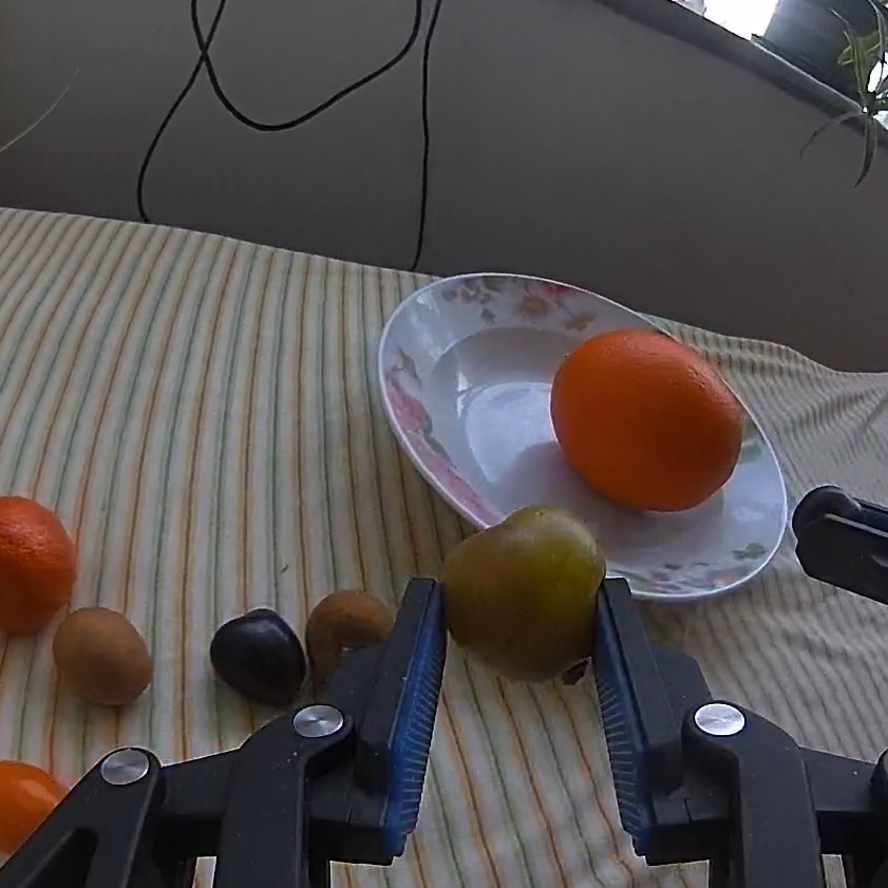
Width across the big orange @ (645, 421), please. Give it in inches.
About 3.0in
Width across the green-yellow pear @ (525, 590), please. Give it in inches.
About 1.1in
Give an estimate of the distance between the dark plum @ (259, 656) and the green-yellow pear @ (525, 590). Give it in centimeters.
About 8.3cm
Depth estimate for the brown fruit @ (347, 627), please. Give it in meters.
About 0.160m
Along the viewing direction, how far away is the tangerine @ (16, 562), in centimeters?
About 12.5cm
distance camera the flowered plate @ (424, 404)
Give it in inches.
About 9.2in
